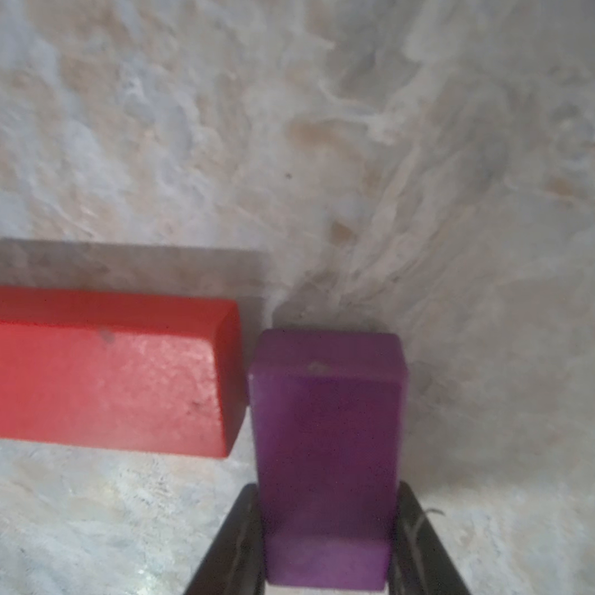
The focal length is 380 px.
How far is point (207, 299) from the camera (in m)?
0.083
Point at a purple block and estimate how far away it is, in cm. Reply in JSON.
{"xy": [325, 379], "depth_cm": 7.0}
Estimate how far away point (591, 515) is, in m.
0.098
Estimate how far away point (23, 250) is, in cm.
8.5
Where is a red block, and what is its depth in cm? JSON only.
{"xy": [71, 367], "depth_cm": 7.6}
